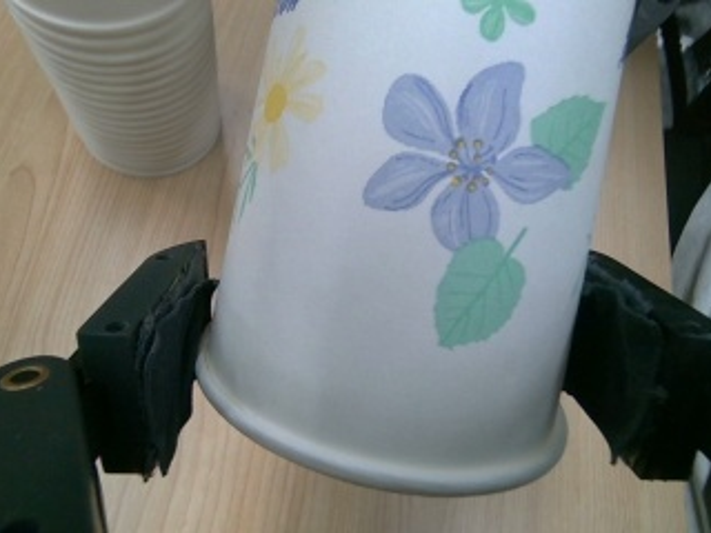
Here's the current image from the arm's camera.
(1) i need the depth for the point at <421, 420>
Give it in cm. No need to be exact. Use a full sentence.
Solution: From the lens, the point at <421, 420> is about 7 centimeters away.
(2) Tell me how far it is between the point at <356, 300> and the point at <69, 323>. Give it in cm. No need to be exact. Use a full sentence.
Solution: The distance of the point at <356, 300> from the point at <69, 323> is about 19 centimeters.
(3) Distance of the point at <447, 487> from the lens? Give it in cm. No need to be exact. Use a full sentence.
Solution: In camera coordinates, the point at <447, 487> has a depth of 7 centimeters.
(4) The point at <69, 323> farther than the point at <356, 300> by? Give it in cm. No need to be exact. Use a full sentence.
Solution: The distance from the camera to the point at <69, 323> minus the distance to the point at <356, 300> comes out to 14 centimeters.
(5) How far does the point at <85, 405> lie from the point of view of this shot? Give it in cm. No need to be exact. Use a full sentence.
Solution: The z-distance from the camera to the point at <85, 405> is 7 centimeters.
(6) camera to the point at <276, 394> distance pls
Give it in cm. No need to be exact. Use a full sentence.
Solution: In this image, the depth of the point at <276, 394> is roughly 7 centimeters.
